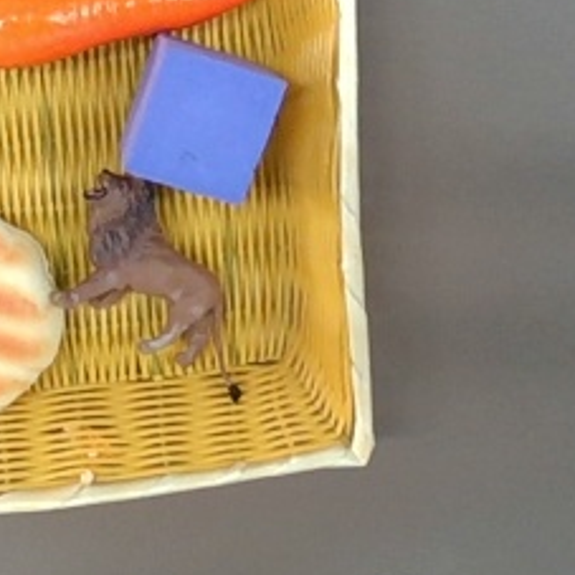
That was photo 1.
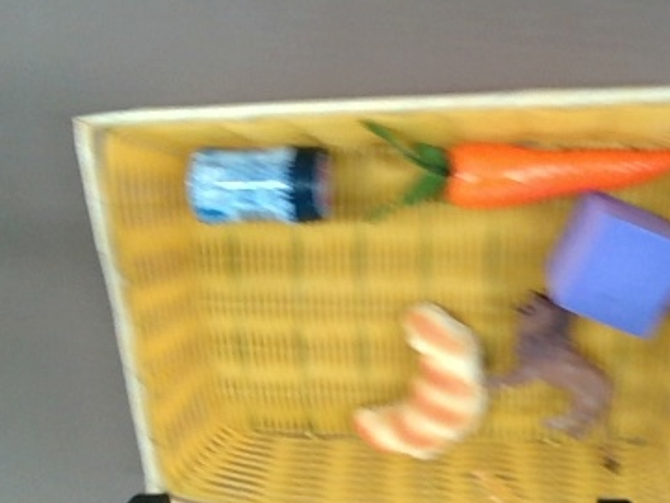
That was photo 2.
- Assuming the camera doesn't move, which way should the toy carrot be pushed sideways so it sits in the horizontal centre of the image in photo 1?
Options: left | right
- right
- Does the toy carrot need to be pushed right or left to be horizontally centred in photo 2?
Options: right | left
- left
